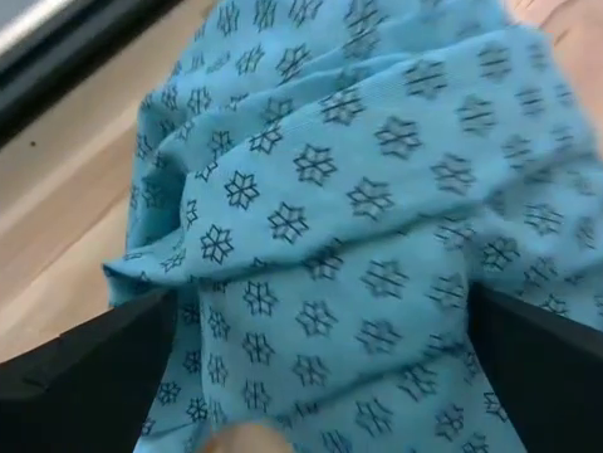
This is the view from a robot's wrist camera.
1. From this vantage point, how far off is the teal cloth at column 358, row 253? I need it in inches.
3.8in
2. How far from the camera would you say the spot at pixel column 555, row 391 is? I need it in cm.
7.7cm
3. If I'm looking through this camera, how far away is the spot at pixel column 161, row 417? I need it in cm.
16.0cm
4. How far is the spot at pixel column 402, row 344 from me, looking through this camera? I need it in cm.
9.4cm
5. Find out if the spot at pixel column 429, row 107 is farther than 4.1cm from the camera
Yep
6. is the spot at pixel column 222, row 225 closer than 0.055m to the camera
Nope
